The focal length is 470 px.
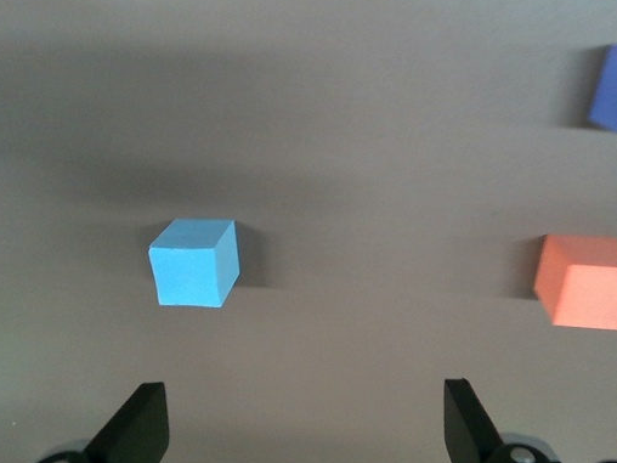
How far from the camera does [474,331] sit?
1.555ft

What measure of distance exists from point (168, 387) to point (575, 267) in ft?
1.493

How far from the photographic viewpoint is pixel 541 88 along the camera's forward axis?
36.5 centimetres

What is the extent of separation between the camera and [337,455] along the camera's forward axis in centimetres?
57.7

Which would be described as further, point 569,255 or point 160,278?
point 160,278

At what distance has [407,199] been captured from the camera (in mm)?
424

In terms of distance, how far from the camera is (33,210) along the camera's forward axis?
484 millimetres

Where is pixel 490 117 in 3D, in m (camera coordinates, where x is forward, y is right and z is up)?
(0.382, 0.152, 0.096)

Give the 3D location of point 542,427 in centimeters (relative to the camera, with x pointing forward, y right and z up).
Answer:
(51.5, 26.2, -22.0)

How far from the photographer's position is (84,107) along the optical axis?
430 millimetres

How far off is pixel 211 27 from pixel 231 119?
77 mm

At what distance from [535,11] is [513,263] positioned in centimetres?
22.0

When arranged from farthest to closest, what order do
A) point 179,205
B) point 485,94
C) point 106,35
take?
point 179,205 > point 106,35 > point 485,94

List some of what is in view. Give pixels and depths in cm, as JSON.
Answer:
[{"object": "orange block", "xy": [589, 281], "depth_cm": 37.0}, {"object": "blue block", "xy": [194, 261], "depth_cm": 41.3}]

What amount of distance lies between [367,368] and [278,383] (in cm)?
10.4

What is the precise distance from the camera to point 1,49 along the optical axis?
41.7 centimetres

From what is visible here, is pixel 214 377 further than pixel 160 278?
Yes

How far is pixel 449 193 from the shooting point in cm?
41.6
